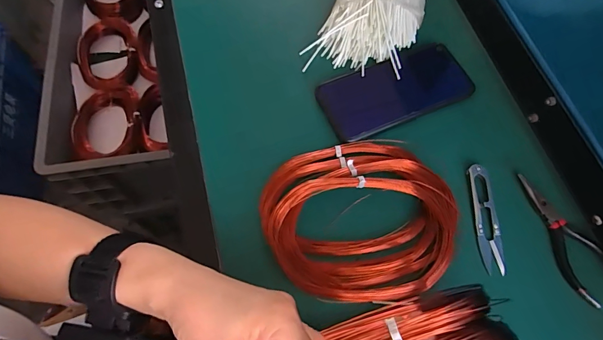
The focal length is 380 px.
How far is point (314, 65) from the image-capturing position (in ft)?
1.416

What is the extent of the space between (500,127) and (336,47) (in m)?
0.200

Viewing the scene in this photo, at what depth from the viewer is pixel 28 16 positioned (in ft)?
4.540

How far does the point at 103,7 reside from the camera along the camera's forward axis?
2.840ft

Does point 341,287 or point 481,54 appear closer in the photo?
point 341,287

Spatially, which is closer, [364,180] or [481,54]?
[364,180]

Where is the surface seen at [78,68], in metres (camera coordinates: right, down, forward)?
(-0.475, -0.216, 0.800)

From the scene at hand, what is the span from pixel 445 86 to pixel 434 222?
0.522ft

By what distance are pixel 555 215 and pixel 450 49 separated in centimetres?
21.2

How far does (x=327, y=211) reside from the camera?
0.355m

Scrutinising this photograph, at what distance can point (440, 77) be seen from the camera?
41.7cm

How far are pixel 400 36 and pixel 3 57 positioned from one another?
1.205 m

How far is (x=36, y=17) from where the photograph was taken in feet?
4.612

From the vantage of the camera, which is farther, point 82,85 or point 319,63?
point 82,85

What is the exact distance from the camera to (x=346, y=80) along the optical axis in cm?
41.2

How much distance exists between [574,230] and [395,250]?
170 mm

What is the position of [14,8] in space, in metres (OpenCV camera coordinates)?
(-1.029, -0.580, 1.345)

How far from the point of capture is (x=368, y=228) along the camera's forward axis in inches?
13.91

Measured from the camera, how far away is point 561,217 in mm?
355

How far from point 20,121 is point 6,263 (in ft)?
3.456

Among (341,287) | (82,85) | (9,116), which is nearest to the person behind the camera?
(341,287)

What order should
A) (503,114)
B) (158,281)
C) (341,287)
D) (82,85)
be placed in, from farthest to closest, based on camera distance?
(82,85)
(503,114)
(341,287)
(158,281)

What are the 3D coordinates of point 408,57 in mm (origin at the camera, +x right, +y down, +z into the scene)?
(121, -128, 428)
